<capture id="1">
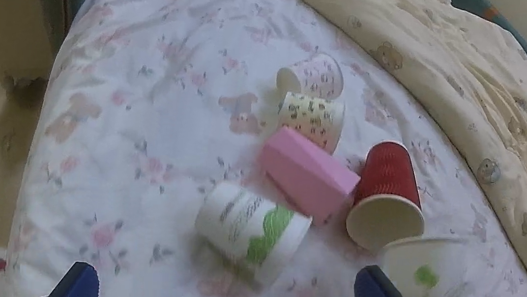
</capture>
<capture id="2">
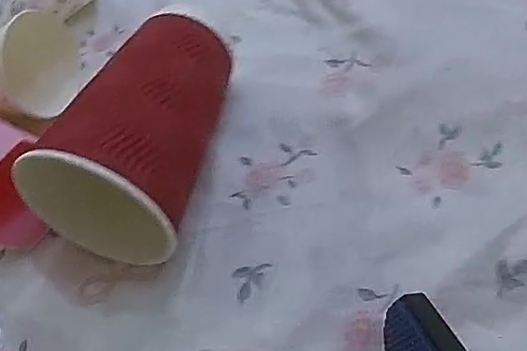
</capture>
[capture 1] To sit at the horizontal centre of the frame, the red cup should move left.
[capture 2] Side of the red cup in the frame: left.
